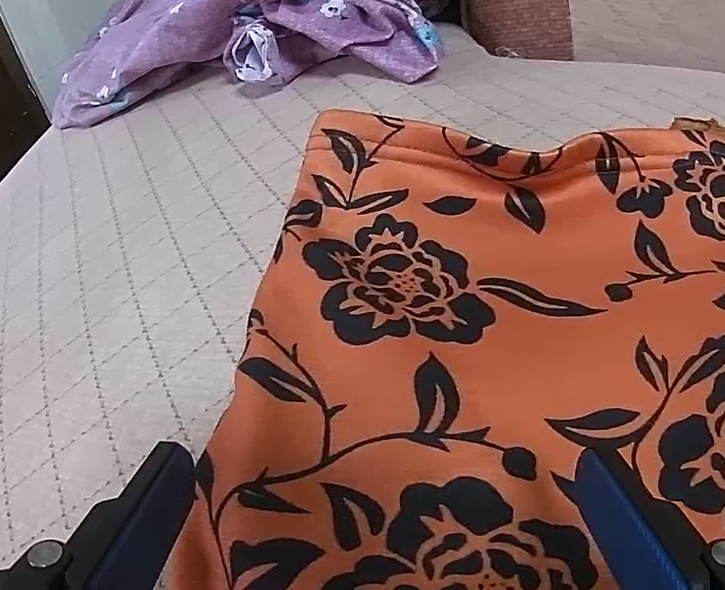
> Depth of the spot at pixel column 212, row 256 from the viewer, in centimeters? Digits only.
29
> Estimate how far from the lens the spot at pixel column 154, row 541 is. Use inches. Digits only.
3
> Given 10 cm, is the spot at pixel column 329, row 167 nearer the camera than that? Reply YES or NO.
NO
